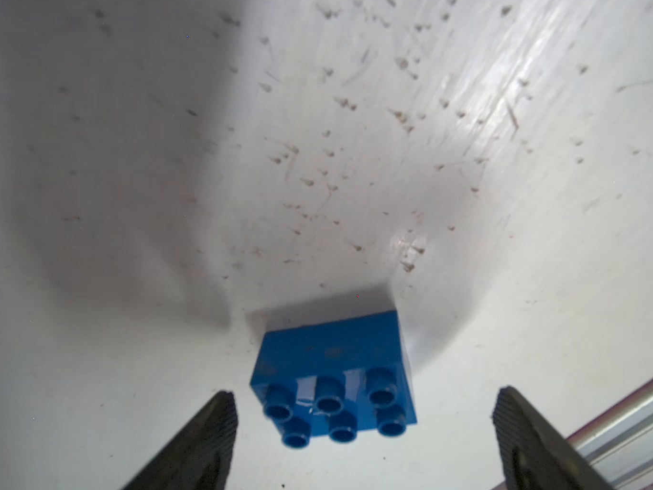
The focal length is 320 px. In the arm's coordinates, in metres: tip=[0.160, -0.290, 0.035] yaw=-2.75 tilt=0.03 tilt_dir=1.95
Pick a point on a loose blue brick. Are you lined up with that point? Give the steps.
Loose blue brick: pixel (334, 363)
Where the gripper would land: (361, 395)
Offset right in the picture ≈ -0.008 m
Offset up in the picture ≈ 0.008 m
Picture right, in the arm's axes = (cos(yaw), sin(yaw)) = (cos(-2.75), sin(-2.75)) = (-0.924, -0.382)
Picture up, in the arm's axes = (-sin(yaw), cos(yaw)) = (0.382, -0.924)
Move = offset right * picture right + offset up * picture up = -0.008 * (-0.924, -0.382) + 0.008 * (0.382, -0.924) = (0.010, -0.004) m
Goal = tip + move = (0.160, -0.290) + (0.010, -0.004) = (0.170, -0.294) m
Distance to move = sqrt(0.010^2 + (-0.004)^2) = 0.011 m
Lined up (within 0.02 m)? 0.011 < 0.02, so yes
